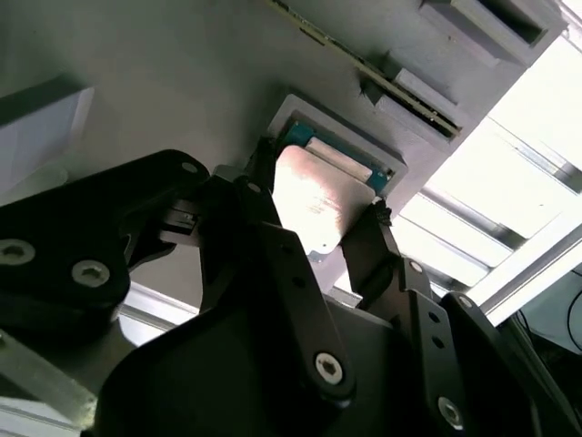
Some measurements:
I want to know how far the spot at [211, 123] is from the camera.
15.1 cm
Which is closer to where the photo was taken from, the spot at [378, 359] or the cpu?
the spot at [378, 359]
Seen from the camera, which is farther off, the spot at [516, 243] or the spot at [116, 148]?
the spot at [516, 243]
